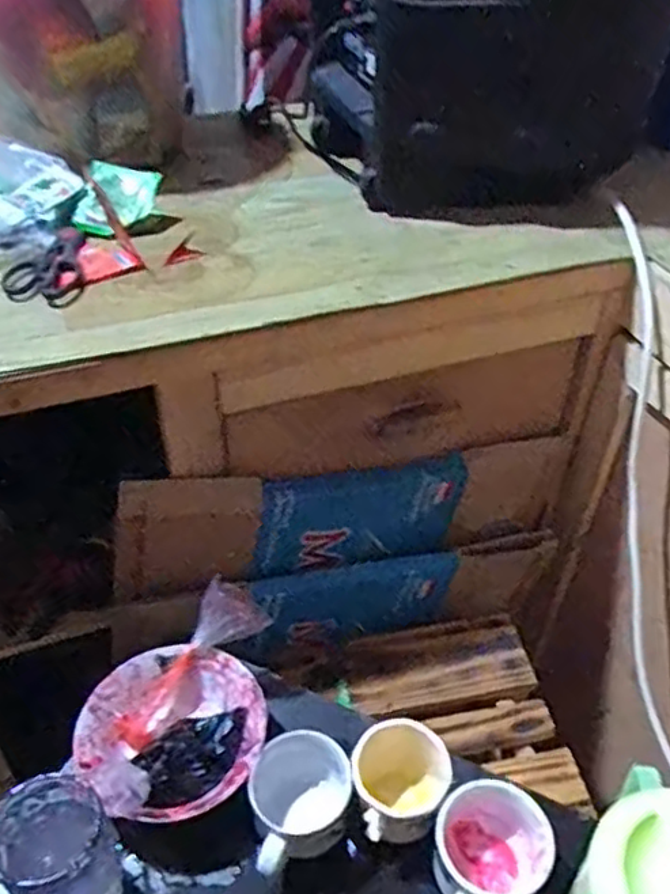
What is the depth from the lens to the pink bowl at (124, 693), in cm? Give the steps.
Opposite edges: (72, 735), (266, 735)
Real size across the view ≈ 16.8 cm
Size in the image = 266 − 72 = 194 px
Focal length ≈ 780 px
Distance = focal length × real size / size in the image = 780 × 16.8 / 194 = 67.5 cm
